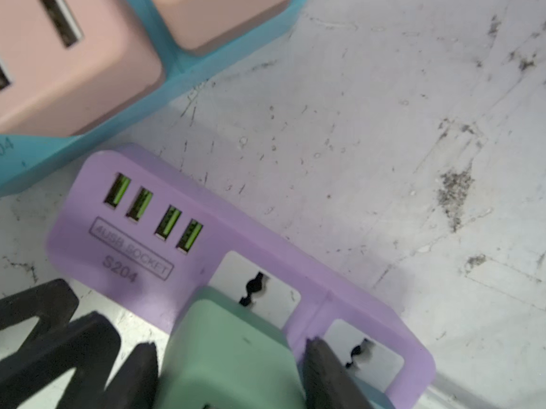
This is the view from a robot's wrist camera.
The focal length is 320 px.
(1) distance from fingertips to the green plug at pixel (231, 377)?
Solution: About 0.014 metres
